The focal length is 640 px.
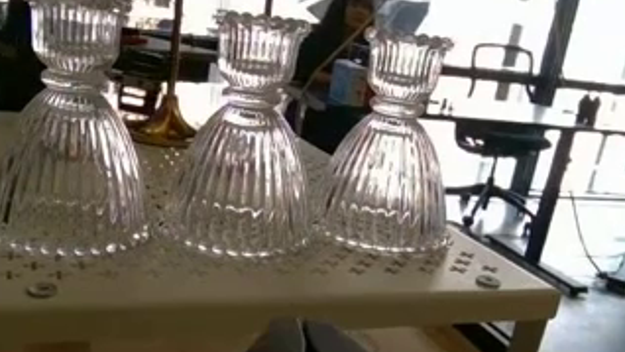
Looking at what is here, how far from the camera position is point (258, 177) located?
257 millimetres

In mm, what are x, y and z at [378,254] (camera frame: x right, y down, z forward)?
(27, 34, 274)

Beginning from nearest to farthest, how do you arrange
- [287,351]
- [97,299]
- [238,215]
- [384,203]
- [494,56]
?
[287,351], [97,299], [238,215], [384,203], [494,56]

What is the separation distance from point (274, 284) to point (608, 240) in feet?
13.41

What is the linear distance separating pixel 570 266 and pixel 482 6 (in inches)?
72.84

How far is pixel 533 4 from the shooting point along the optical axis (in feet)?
14.71

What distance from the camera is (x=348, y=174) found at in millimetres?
288

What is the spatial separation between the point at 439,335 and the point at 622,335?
253.3 cm

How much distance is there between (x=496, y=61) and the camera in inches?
176.13

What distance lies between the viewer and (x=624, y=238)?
399.7 cm

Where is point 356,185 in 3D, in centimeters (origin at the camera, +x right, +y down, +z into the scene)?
(1.9, 0.5, 28.4)

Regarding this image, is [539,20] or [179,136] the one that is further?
[539,20]

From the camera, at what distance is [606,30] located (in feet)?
15.12

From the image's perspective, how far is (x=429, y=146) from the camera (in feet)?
0.98

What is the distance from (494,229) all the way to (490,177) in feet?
1.07

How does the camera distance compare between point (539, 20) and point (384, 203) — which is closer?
point (384, 203)

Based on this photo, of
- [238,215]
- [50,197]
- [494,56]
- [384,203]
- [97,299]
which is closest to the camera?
[97,299]

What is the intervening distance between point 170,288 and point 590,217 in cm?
454.0

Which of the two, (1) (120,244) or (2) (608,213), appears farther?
(2) (608,213)

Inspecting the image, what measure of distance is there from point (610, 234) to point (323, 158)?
4031mm

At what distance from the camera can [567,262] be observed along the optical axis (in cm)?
349.9

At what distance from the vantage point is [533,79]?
4532mm

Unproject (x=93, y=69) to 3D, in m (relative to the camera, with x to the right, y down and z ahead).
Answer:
(-0.082, -0.040, 0.235)
